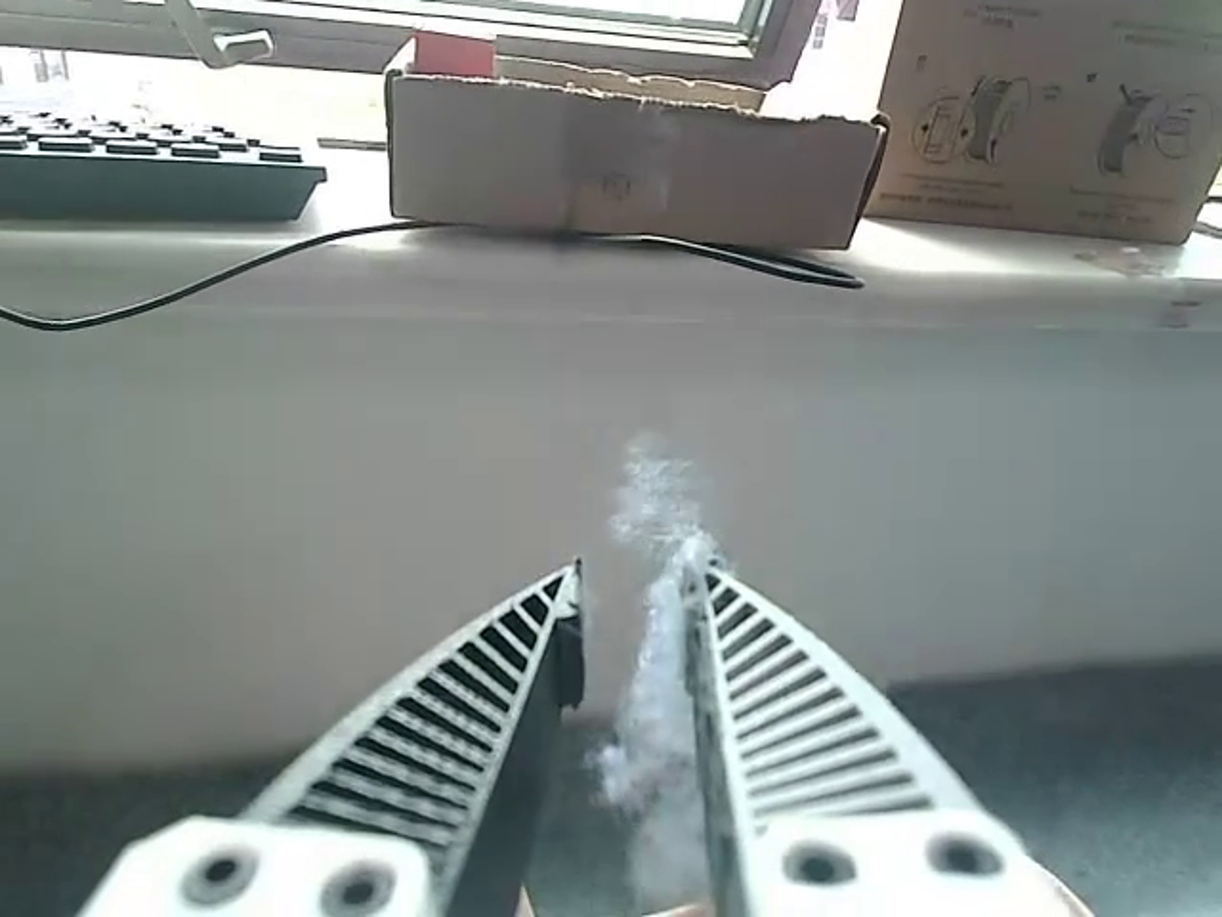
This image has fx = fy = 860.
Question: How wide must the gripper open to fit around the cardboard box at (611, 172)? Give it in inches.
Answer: ~1.9 in.

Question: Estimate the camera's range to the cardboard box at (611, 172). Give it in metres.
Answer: ~0.311 m.

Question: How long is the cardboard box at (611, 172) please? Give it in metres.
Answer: ~0.179 m.

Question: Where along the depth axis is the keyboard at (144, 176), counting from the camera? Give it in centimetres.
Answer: ~29.1 cm.

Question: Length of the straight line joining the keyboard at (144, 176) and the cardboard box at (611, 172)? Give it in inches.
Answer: ~6.2 in.

